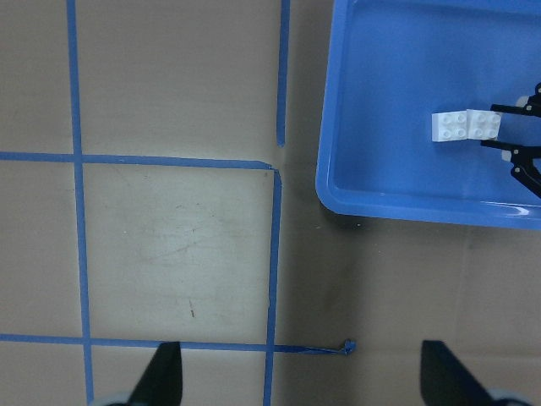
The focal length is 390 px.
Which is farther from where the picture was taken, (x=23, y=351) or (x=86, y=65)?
(x=23, y=351)

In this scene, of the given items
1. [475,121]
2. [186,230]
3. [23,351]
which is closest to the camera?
[475,121]

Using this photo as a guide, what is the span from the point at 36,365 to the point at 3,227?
0.628ft

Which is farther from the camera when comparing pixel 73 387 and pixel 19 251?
pixel 73 387

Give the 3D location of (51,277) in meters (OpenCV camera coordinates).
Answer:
(-0.284, 0.096, 0.497)

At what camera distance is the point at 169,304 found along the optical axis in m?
0.504

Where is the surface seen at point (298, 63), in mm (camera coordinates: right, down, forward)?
(28, -160, 448)

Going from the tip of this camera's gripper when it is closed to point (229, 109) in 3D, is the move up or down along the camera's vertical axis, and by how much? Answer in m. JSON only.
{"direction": "up", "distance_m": 0.167}

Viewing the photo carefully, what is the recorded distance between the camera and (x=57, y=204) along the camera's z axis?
47.9cm

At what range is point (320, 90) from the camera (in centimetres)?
45.4

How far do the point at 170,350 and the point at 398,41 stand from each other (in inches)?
16.68

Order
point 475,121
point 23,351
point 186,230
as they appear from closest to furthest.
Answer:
point 475,121 < point 186,230 < point 23,351

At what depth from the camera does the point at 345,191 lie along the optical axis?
0.471m

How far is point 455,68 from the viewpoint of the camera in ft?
1.466

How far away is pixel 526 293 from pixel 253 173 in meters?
0.381

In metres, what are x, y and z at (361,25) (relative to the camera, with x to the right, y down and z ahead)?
(0.098, -0.198, 0.438)

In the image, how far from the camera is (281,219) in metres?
0.482

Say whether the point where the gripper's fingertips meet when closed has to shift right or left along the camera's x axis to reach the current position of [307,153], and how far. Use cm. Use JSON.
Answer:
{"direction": "right", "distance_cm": 2.8}

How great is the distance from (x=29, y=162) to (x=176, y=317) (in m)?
0.262

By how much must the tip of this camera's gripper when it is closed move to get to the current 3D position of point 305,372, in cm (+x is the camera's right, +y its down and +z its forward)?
(3.0, 16.9, 36.1)

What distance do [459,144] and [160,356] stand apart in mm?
438

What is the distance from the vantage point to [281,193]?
18.75 inches

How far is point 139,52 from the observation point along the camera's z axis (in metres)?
0.446

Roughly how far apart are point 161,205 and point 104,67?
172mm

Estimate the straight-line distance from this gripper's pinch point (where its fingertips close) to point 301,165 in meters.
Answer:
0.327

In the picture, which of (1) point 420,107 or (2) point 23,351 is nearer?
(1) point 420,107

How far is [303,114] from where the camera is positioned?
18.05 inches
